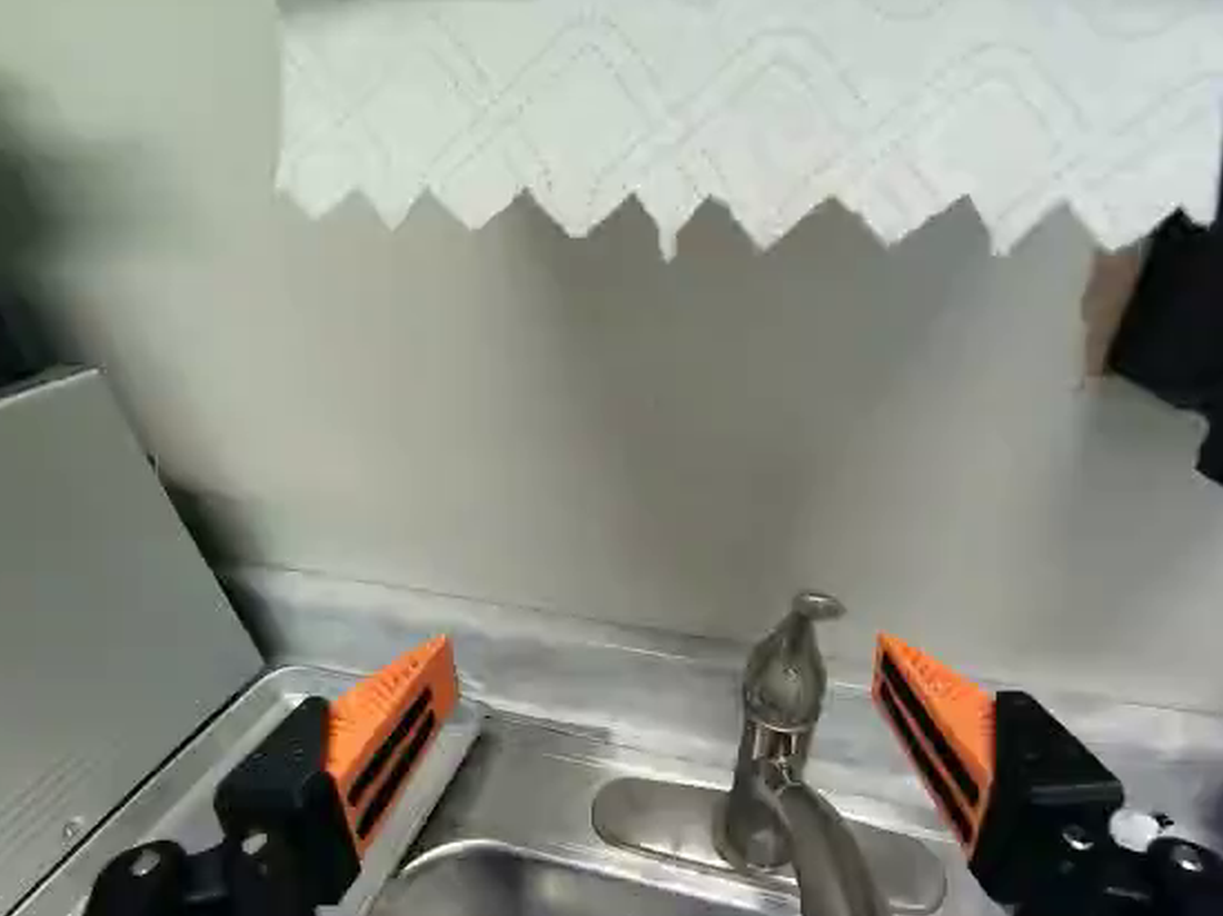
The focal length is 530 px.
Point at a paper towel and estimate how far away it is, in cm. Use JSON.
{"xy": [739, 94], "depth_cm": 10.5}
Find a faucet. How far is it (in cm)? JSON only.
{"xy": [781, 752], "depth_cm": 31.5}
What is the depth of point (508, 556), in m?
0.453
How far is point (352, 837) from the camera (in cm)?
12.0
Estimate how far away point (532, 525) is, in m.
0.429
